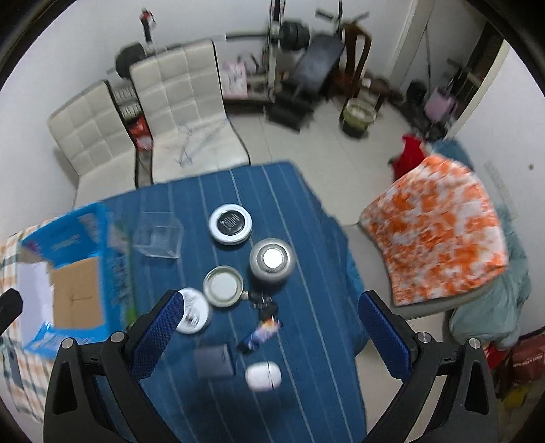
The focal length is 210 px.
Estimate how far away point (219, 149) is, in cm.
81.2
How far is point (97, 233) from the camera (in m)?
0.286
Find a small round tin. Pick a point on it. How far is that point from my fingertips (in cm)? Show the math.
Where the fingertips would meet: at (272, 289), depth ≈ 12.9 cm
Small round tin: at (224, 283), depth ≈ 30.7 cm
Ahead = object depth − fingertip depth = 30.7 − 12.9 = 17.8 cm
Right of the fingertips ≈ -7.1 cm
Down from the fingertips ≈ 4.3 cm
Distance = √(ahead² + right² + down²) = √(17.8² + (-7.1)² + 4.3²) = 19.6 cm
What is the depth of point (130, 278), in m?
0.305
